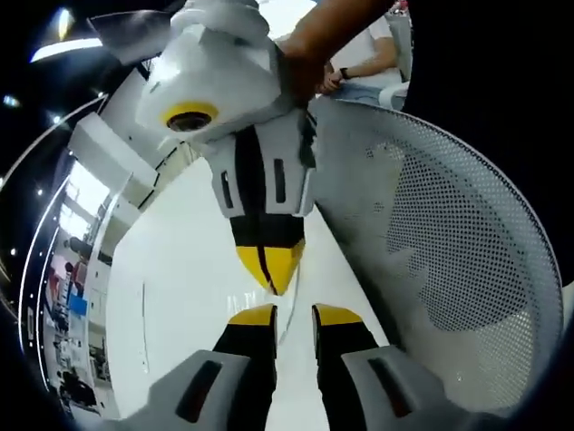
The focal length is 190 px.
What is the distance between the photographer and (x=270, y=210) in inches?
4.71

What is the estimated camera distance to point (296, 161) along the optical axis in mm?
106

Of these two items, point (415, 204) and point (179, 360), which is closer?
point (415, 204)

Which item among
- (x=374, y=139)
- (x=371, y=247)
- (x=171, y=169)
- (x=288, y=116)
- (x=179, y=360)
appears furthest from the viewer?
(x=171, y=169)

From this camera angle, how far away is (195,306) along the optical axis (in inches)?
12.94

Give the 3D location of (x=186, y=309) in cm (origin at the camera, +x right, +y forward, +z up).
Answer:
(-21.7, 33.4, -20.0)

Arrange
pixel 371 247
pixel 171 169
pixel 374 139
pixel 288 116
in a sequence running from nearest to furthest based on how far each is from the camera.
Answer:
pixel 288 116, pixel 374 139, pixel 371 247, pixel 171 169

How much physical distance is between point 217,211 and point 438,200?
439 mm

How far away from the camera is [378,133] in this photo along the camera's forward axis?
161 millimetres

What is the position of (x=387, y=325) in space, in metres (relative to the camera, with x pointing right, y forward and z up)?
(0.122, 0.184, -0.135)

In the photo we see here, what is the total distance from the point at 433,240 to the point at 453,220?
3.3 centimetres

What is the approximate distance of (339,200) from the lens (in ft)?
0.872

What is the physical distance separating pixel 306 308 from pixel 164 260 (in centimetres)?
44.7

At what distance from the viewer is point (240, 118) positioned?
93mm

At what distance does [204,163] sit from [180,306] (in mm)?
504

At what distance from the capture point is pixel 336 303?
0.733ft

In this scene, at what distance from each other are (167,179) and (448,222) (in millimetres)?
4010

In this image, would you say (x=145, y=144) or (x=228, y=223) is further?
(x=145, y=144)

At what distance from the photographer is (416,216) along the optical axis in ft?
0.507

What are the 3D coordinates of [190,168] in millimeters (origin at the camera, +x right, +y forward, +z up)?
(-402, 715, 196)

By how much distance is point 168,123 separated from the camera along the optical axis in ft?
0.233

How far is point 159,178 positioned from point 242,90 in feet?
14.952

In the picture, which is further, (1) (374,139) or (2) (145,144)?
(2) (145,144)
